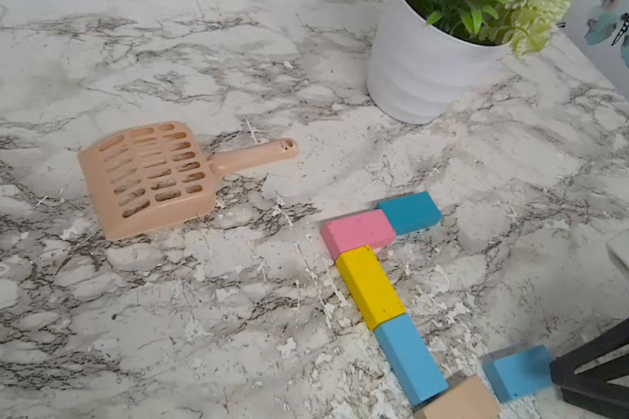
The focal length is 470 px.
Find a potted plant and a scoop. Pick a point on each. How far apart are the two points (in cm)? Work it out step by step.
Potted plant: at (476, 6), depth ≈ 42.4 cm
Scoop: at (151, 177), depth ≈ 37.4 cm
Gap in the image plane ≈ 31.3 cm
Depth gap = 42.4 - 37.4 = 5.0 cm
Straight-line distance = √(gap in the image plane² + depth gap²) = √(31.3² + 5.0²) = 31.7 cm
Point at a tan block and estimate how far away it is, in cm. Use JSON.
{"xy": [467, 406], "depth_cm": 34.1}
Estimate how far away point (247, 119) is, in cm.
47.1
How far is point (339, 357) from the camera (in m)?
0.353
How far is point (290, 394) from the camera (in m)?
0.329
